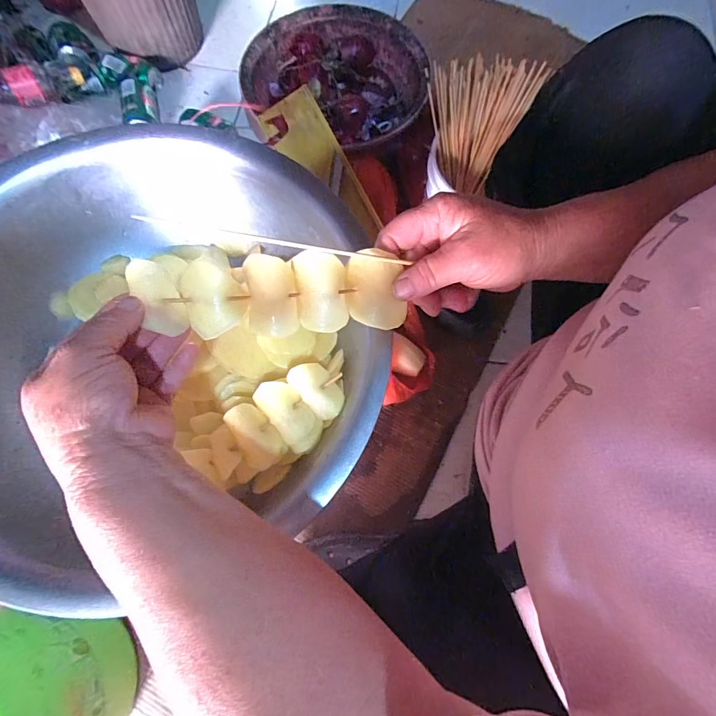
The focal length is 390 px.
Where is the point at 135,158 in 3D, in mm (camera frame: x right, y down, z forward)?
(-218, -196, 382)

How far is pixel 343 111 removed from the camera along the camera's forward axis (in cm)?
74.0

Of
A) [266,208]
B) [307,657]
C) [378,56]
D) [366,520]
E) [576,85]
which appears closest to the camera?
[307,657]

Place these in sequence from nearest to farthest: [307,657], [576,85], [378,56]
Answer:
[307,657], [576,85], [378,56]

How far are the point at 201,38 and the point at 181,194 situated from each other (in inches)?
26.75

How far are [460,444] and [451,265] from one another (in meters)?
0.461

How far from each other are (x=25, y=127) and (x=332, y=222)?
68.2 cm

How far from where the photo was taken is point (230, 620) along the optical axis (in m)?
0.167

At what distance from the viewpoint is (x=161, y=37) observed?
30.68 inches

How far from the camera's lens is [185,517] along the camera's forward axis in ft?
0.654

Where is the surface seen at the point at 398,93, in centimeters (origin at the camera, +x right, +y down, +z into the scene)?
(8.0, -52.9, 78.0)

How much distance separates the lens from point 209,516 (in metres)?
0.205

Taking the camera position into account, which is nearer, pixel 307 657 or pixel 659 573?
pixel 659 573

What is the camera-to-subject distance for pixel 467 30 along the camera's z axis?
904mm

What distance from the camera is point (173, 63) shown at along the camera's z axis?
836 millimetres

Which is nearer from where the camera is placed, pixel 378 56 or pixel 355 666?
pixel 355 666

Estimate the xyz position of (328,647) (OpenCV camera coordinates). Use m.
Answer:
(-0.013, 0.126, 0.170)

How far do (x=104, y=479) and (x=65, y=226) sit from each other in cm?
32.0

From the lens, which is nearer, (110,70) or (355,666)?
(355,666)

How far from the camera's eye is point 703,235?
0.572 ft

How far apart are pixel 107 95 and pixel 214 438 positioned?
84.9 cm

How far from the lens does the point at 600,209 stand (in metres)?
0.270

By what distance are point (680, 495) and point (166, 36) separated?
107.1 cm
